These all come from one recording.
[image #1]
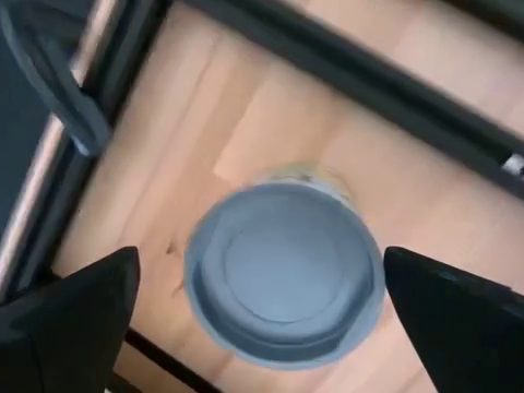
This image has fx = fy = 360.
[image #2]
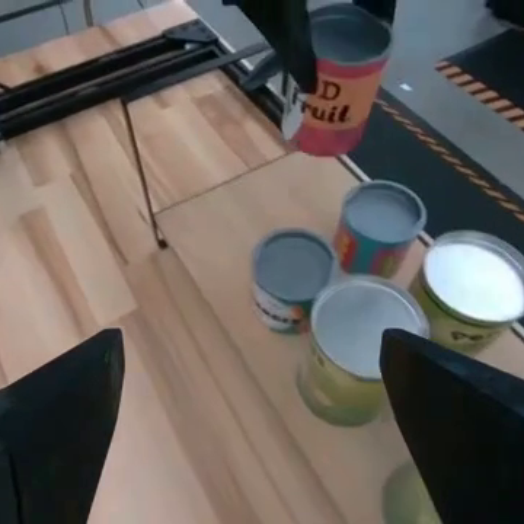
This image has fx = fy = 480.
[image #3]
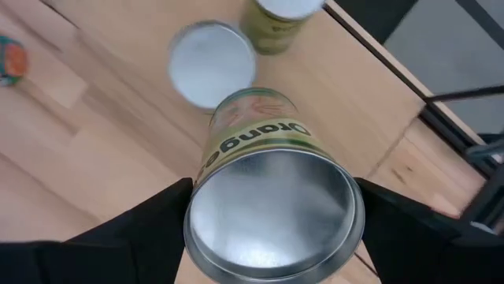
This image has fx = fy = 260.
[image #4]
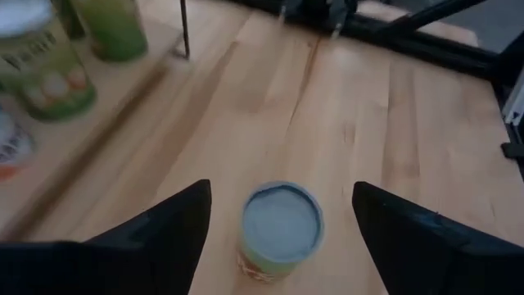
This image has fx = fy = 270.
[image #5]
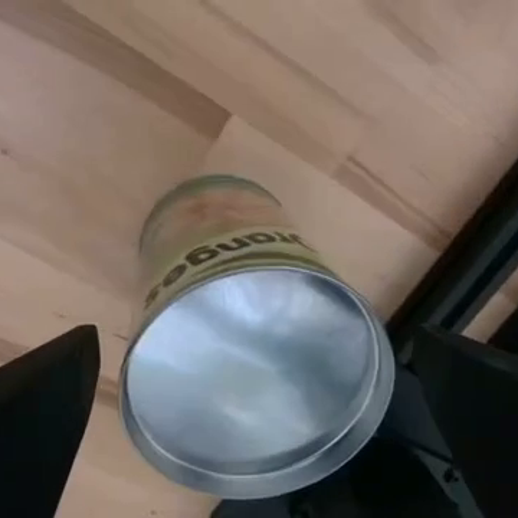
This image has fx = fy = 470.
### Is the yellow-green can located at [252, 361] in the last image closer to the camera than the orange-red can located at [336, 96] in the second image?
yes

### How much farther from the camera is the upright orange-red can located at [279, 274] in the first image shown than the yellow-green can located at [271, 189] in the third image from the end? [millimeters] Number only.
26

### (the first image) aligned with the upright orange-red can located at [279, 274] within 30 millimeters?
yes

